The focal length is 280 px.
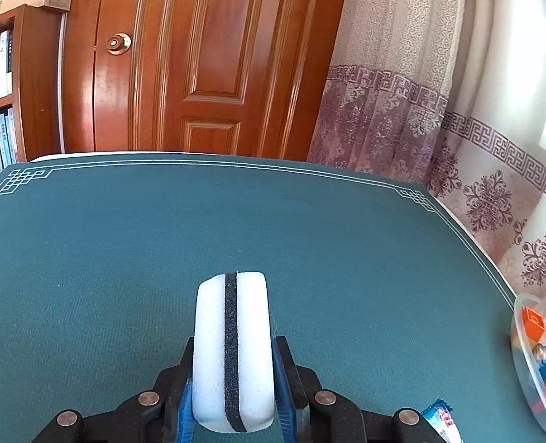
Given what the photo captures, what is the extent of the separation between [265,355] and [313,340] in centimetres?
10.7

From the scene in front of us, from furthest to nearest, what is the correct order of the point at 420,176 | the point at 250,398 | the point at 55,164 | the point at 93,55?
the point at 93,55 > the point at 420,176 > the point at 55,164 > the point at 250,398

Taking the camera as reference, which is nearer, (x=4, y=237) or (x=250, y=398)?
(x=250, y=398)

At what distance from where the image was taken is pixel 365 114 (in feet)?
1.848

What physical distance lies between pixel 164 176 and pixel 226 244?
14.6 cm

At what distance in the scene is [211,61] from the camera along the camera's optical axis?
0.737 metres

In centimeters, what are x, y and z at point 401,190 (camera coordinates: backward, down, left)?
(-48.5, -6.6, -24.2)

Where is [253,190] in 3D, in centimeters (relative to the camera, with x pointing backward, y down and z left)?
(-33.7, -3.8, 2.3)

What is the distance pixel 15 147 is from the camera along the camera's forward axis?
49.5 centimetres

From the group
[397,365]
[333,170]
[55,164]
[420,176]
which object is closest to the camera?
[397,365]

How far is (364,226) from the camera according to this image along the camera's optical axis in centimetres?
33.2

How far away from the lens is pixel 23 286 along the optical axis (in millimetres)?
149

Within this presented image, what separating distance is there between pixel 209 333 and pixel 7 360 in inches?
6.06

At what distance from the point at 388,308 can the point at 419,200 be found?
328mm

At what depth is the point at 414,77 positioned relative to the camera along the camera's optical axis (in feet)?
1.501

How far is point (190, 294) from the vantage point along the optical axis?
0.190m

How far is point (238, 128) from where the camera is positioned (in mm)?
877

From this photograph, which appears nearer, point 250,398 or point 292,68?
point 250,398

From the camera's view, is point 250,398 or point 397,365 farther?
point 397,365

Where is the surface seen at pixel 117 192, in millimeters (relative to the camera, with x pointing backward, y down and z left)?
(-278, -39, 172)

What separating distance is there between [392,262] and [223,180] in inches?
8.73

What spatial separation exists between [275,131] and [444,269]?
29.01 inches

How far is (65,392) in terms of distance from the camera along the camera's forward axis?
0.339 ft
